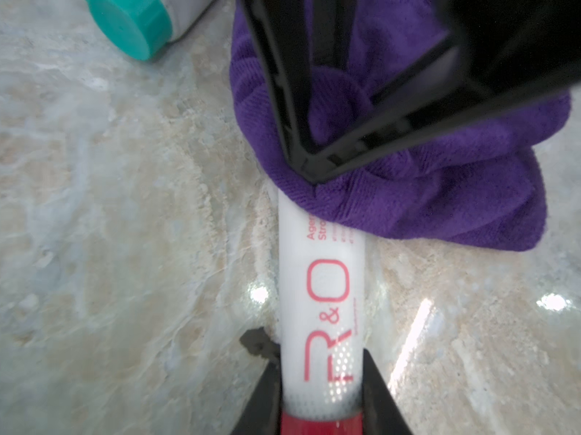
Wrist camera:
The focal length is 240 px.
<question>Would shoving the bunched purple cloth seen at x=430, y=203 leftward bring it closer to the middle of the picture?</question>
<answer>Yes</answer>
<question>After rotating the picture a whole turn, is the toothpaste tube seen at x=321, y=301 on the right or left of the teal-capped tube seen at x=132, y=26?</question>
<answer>Right</answer>
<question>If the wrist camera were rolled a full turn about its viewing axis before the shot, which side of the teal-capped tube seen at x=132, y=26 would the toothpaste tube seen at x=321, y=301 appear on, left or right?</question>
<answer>Right</answer>
